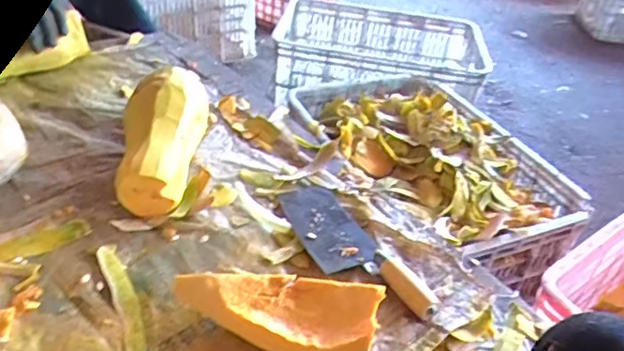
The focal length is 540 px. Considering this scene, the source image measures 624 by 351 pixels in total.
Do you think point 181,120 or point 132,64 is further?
point 132,64

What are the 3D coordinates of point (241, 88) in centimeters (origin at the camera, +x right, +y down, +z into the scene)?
(-13.7, -16.7, 103.7)

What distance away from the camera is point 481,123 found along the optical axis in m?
1.022

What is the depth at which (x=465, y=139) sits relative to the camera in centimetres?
95.1

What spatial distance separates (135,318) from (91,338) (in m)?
0.048

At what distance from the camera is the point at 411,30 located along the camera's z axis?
1.437m

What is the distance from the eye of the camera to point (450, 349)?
0.586 meters

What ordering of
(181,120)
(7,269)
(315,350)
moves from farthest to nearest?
(181,120) > (7,269) > (315,350)

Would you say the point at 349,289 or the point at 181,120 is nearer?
the point at 349,289

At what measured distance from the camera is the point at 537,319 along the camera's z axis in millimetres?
642

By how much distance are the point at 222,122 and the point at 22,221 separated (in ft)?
1.154

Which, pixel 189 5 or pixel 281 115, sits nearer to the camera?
pixel 281 115

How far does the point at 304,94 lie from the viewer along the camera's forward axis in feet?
3.549

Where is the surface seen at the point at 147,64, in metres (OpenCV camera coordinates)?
(-0.321, -0.217, 1.050)

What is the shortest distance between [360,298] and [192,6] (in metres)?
1.204

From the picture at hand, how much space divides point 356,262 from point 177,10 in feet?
3.606

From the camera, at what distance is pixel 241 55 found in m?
1.718

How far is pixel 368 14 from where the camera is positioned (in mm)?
1414

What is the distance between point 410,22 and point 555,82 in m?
0.702

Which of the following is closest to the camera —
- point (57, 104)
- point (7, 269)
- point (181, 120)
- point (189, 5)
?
point (7, 269)

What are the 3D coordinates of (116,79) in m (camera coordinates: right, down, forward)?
(-0.361, -0.177, 0.992)

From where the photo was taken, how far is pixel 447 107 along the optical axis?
1.053m

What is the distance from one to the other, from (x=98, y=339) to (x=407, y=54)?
1.242 metres
